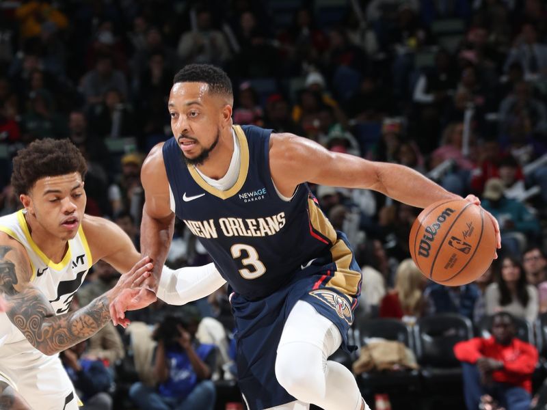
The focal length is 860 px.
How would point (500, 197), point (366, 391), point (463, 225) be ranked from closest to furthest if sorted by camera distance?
1. point (463, 225)
2. point (366, 391)
3. point (500, 197)

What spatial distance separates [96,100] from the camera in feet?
38.0

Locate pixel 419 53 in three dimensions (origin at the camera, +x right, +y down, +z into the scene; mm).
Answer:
(2164, -2246, 12703)

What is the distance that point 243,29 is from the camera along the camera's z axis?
12789 millimetres

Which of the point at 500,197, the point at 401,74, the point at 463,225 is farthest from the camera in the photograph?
the point at 401,74

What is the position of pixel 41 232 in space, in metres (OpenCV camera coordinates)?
(-1.12, 0.13, 4.12)

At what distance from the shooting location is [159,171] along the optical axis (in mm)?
4398

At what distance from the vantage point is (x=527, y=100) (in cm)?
1131

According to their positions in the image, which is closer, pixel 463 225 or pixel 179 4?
pixel 463 225

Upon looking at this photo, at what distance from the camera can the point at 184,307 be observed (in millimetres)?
7852

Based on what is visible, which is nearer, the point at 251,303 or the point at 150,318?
the point at 251,303

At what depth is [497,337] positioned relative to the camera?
7.60 meters

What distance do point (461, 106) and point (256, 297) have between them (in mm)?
7653

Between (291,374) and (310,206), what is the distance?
0.94 m

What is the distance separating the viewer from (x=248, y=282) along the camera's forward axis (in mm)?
4383

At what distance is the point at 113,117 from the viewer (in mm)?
11320

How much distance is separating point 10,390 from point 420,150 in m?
8.27

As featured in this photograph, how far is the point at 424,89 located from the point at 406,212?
313 cm

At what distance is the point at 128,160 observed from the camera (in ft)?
33.2

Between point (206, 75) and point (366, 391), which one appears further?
point (366, 391)

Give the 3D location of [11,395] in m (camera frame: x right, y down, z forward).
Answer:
(-1.12, 0.82, 3.66)

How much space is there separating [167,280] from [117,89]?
7443 mm

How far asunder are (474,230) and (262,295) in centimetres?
113
